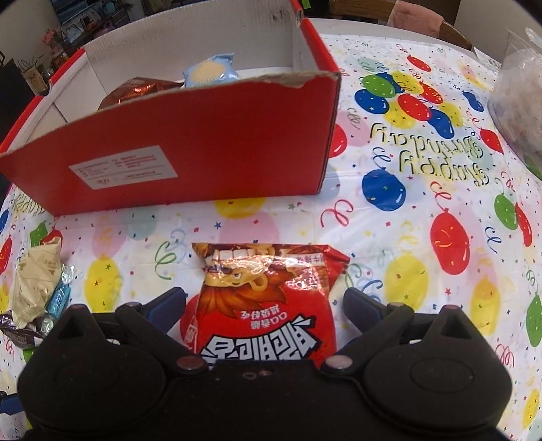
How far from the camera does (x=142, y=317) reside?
0.077 meters

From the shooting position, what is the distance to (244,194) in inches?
7.46

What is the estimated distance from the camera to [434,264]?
16.0 cm

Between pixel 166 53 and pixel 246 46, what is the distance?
102mm

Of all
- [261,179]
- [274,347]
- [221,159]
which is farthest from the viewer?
[261,179]

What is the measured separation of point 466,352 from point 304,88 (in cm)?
11.8

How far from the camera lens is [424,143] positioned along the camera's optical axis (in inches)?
8.25

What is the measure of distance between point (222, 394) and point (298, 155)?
0.437 ft

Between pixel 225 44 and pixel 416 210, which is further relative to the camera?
pixel 225 44

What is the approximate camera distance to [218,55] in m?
0.211

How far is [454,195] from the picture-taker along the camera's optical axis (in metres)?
0.182

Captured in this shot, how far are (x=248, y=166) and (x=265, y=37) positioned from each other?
0.677ft

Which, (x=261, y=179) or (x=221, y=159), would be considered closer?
(x=221, y=159)

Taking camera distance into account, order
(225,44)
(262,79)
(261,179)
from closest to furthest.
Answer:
1. (262,79)
2. (261,179)
3. (225,44)

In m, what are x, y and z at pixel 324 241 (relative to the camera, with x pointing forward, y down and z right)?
(0.176, 0.006, 0.041)

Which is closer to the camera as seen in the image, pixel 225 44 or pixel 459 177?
pixel 459 177

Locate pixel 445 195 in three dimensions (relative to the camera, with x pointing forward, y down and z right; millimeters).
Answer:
(183, -32, 160)

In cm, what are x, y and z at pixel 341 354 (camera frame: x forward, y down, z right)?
(6.1, 3.3, 2.1)

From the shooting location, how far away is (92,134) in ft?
0.369

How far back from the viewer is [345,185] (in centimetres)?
19.4

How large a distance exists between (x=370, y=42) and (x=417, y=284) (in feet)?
1.305

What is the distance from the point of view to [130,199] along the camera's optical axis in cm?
18.7

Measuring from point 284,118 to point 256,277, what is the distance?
0.085 metres
